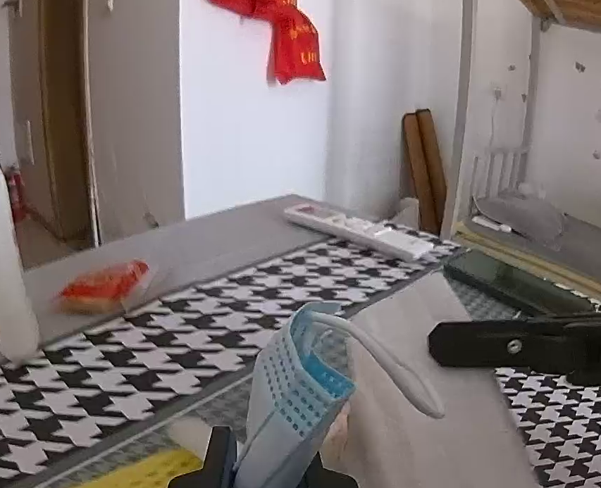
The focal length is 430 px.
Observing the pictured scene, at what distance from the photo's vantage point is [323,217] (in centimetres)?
53.0

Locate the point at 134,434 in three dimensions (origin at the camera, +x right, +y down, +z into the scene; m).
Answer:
(-0.092, 0.103, 0.210)

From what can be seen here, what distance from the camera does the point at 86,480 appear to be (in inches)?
6.90

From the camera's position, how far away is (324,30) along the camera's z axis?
1.654m

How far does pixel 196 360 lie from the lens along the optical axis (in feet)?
0.918

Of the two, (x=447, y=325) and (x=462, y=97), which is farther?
(x=462, y=97)

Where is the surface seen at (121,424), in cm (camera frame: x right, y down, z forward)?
(-10.2, 10.1, 21.7)

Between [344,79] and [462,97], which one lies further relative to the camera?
[344,79]

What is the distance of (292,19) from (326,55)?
31.7 cm

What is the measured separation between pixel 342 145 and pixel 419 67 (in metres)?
0.791

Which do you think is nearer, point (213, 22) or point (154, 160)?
point (213, 22)

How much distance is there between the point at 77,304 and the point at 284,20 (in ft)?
4.561

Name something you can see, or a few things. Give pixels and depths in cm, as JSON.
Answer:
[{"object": "white wall", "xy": [258, 133], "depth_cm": 155.8}]

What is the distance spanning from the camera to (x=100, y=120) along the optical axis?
5.688 feet

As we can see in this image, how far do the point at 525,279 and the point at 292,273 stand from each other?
0.811 feet

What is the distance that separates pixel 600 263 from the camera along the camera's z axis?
4.427 feet

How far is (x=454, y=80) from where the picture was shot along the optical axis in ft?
7.743

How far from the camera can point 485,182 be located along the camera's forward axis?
1.663 meters
